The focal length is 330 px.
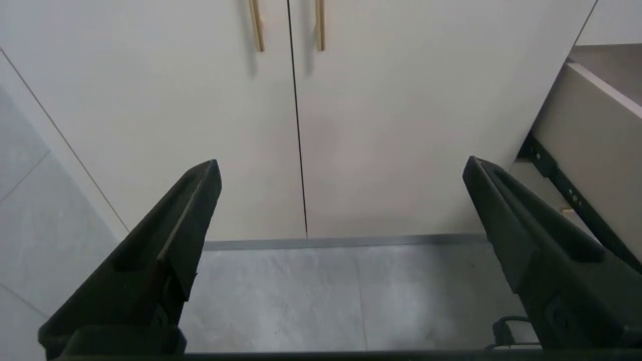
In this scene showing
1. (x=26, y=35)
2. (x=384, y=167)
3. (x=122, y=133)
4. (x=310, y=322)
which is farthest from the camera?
(x=310, y=322)

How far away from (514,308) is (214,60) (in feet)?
2.73

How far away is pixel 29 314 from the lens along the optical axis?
518 millimetres

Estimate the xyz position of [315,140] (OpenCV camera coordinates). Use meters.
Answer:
(-0.007, -0.076, 0.578)

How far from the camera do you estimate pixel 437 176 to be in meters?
0.66

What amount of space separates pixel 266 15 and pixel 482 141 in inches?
16.93

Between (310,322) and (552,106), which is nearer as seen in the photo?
(552,106)

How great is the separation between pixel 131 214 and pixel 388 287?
0.61m

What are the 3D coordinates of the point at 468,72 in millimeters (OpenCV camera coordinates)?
(230, -171, 500)

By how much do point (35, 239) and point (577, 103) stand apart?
89.1 cm

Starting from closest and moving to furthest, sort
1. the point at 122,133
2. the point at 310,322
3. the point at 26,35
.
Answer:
the point at 26,35, the point at 122,133, the point at 310,322

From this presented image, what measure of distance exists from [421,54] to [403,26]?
52mm

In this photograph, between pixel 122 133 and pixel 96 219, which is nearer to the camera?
pixel 122 133

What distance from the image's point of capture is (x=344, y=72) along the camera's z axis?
490mm

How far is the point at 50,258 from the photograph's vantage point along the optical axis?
55.9 cm

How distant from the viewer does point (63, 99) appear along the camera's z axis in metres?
0.49

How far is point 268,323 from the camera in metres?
0.76

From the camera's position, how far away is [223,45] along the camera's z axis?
1.478 ft

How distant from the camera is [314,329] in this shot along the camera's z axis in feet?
2.45

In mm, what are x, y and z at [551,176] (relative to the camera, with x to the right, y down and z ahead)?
(404, -12, 564)

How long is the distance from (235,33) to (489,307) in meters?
0.80

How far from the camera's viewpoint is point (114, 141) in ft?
1.81

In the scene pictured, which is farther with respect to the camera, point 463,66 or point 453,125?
point 453,125
